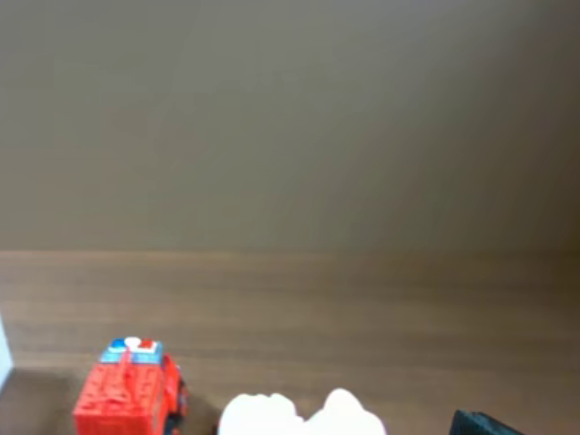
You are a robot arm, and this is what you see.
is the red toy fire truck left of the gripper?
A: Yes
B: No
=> A
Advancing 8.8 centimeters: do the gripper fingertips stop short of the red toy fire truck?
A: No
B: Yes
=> B
